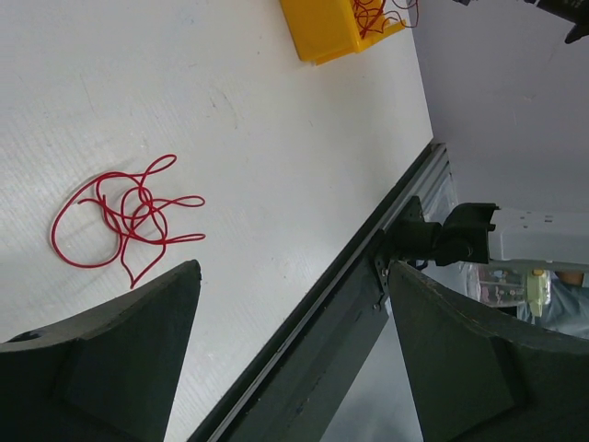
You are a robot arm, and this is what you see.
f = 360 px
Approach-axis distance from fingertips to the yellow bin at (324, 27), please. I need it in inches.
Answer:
About 12 inches.
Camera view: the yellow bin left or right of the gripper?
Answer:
Right.
